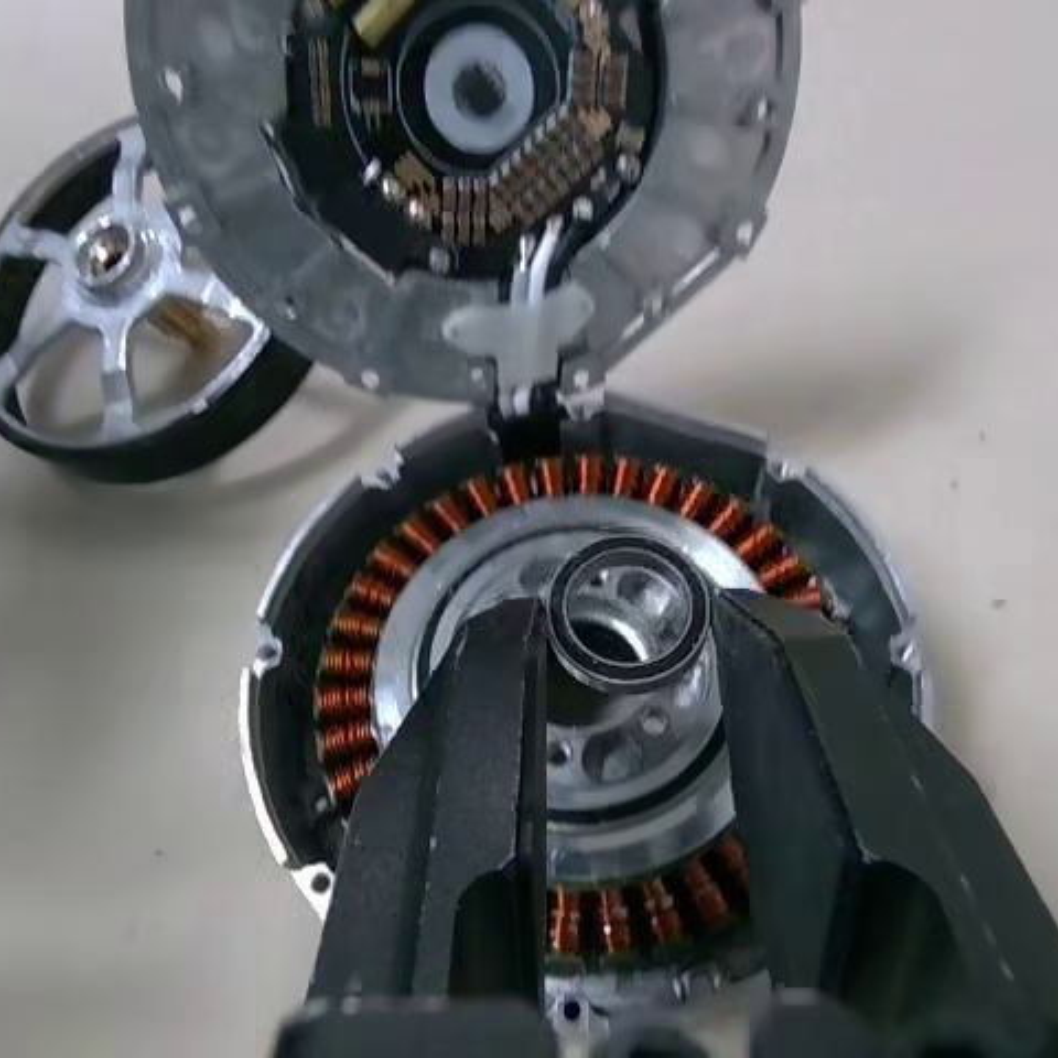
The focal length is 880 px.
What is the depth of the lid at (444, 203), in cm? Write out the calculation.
Actual size ≈ 8.8 cm
Edges: (168, 203), (763, 203)
Size in the image = 763 − 168 = 595 px
Distance from the camera = focal length × actual size ÷ size in the image = 880 × 8.8 ÷ 595 = 13.0 cm
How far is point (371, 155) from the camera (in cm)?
12.1
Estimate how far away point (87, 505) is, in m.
0.184
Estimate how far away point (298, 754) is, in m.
0.127
